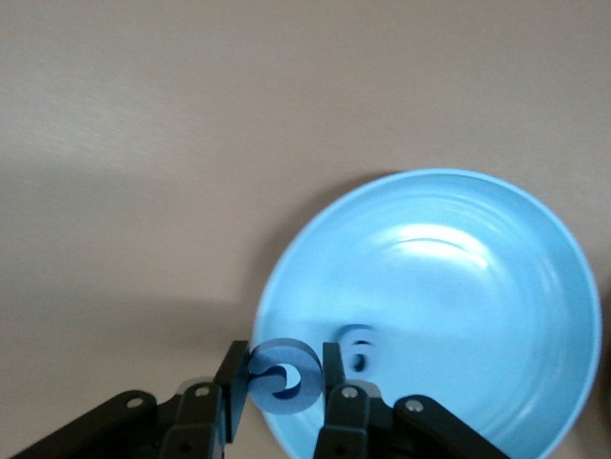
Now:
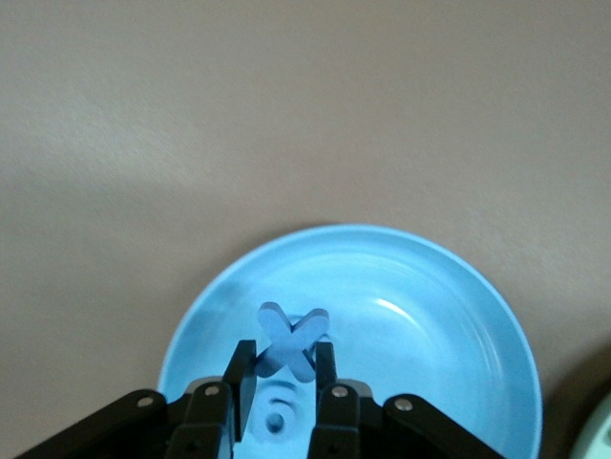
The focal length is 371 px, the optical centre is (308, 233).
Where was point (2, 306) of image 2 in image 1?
[42, 362]
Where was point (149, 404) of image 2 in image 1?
on the gripper
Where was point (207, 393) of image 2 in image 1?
on the gripper
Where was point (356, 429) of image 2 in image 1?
on the gripper
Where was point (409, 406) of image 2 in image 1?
on the gripper
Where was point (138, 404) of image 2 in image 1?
on the gripper
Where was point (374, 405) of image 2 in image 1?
on the gripper
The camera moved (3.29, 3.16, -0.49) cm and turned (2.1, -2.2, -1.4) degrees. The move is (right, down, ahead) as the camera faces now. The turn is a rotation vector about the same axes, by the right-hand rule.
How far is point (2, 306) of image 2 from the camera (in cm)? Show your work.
Match in image 1: (42, 362)
Lens distortion: small
Without the rotation = (42, 362) rotated by (-2.1, 2.2, 1.4) degrees = (57, 367)
Parallax in y = 367 - 306 = 61 px
Pixels from centre = 367 - 233 = 134 px
Depth = (focal length × move down - pixels from centre × move ahead) / parallax = (371 × 3.16 - 134 × (-0.49)) / 61 = (1172.36 - (-65.66)) / 61 = 1238.02 / 61 = 20.3 cm
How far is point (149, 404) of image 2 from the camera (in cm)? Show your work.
Match in image 1: it moves with the camera, so can't triangulate
Estimated depth ≈ 10.8 cm
